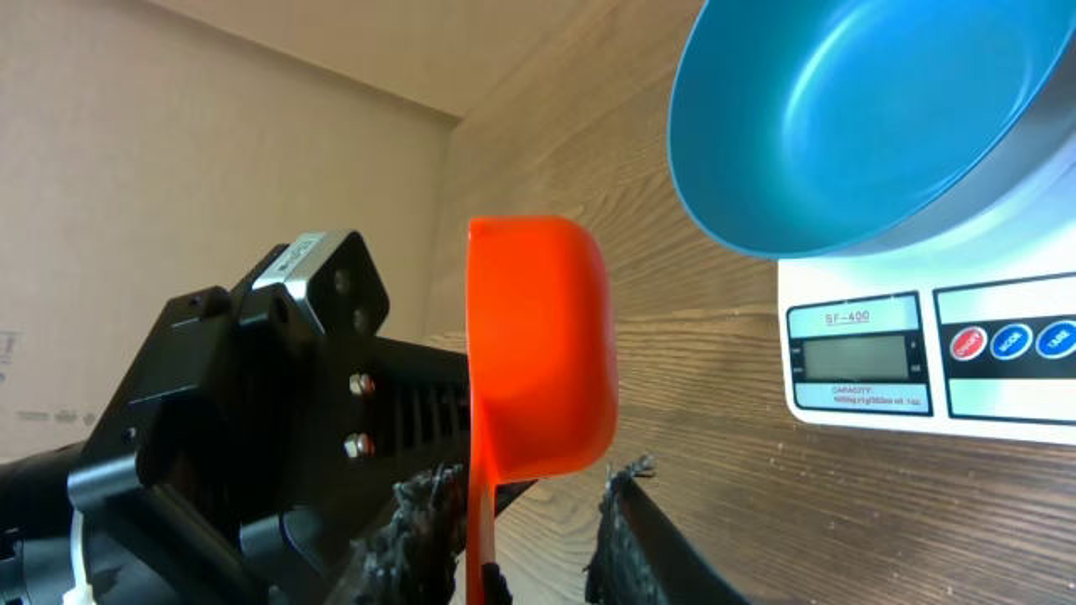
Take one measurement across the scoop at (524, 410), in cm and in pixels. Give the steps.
True size ~ 2.9 cm
Edge pixels: (471, 410), (616, 410)
Size in pixels = 616 - 471 = 145 px
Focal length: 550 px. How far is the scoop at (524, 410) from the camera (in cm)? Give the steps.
Distance = focal length * true size / size in pixels = 550 * 2.9 / 145 = 11.0 cm
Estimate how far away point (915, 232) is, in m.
0.196
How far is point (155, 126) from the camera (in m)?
0.727
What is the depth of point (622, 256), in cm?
47.5
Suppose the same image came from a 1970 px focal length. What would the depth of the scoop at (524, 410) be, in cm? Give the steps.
Distance = focal length * true size / size in pixels = 1970 * 2.9 / 145 = 39.4 cm
